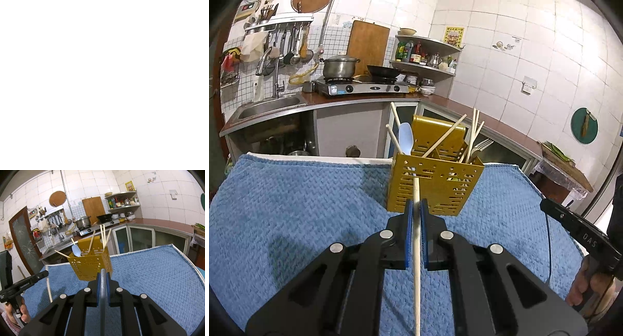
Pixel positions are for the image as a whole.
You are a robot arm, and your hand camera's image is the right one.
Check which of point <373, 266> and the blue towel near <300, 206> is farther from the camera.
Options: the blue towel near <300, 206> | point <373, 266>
the blue towel near <300, 206>
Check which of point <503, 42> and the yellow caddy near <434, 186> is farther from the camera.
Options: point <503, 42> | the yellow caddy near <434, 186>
point <503, 42>
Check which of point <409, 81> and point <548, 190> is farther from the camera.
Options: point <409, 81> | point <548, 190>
point <409, 81>
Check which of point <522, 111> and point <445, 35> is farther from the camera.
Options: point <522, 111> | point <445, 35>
point <445, 35>
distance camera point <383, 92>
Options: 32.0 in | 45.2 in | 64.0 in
45.2 in
